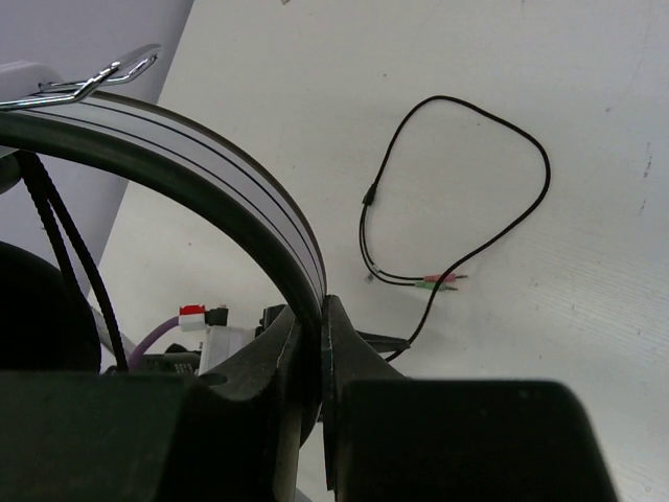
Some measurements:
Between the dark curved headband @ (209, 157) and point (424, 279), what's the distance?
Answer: About 39 cm apart.
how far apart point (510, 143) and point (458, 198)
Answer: About 8 cm apart.
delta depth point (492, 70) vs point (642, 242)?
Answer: Point (492, 70) sits 10 cm further back.
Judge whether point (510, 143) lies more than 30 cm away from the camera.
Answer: yep
